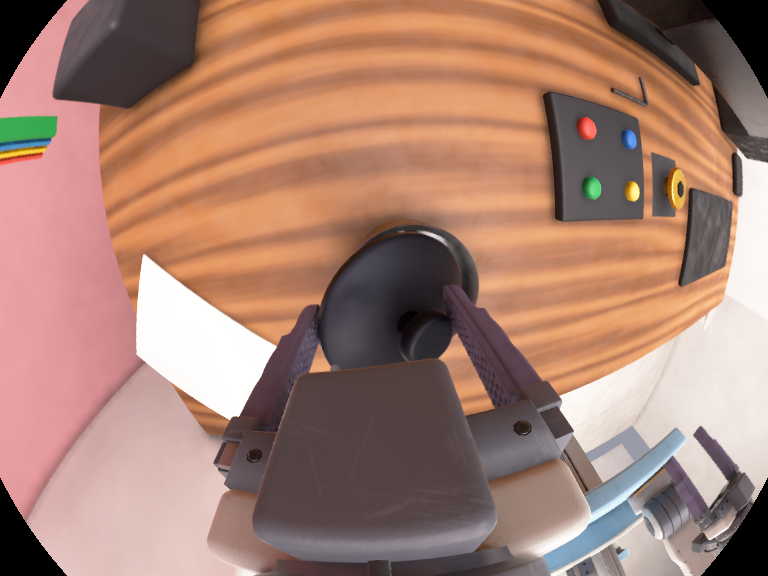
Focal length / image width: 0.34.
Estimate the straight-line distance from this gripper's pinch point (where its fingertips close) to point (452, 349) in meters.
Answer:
0.172

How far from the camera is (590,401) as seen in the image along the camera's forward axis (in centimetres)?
152.6

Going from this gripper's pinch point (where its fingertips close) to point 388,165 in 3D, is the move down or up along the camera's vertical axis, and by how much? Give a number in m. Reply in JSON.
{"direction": "up", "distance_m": 0.128}

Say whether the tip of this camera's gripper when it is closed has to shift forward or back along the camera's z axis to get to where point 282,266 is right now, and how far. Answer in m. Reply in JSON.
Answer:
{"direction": "forward", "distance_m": 0.090}

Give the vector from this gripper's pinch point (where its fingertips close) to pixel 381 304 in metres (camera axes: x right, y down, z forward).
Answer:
(0.000, -0.002, -0.016)

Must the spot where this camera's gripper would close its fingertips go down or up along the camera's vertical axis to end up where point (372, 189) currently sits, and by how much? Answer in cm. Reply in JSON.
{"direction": "up", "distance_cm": 10.6}

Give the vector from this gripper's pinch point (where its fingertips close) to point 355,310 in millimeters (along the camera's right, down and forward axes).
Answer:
(-15, 1, -23)

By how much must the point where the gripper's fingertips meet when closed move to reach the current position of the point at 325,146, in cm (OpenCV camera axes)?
(-5.4, -14.7, 4.8)

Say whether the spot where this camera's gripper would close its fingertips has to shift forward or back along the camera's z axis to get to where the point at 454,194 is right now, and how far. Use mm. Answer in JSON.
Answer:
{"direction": "forward", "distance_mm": 69}

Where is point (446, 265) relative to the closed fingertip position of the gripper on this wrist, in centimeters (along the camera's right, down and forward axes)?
(4.4, -2.7, 0.3)

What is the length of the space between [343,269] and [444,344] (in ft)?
0.246

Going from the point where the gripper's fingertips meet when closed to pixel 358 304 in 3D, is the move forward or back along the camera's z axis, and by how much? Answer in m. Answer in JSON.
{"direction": "back", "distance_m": 0.023}

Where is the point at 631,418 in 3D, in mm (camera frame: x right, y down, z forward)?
(3076, 1622, 1840)

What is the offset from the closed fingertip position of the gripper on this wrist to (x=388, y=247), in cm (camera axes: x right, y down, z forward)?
(0.4, -3.5, -2.6)

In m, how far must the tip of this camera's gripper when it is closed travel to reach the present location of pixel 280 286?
0.149

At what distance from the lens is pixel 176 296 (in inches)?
10.27

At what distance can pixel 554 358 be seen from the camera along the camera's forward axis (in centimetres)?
32.2

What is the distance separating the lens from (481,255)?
0.261 meters

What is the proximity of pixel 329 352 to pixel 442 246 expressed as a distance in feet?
0.320

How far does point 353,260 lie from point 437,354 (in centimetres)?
7.6
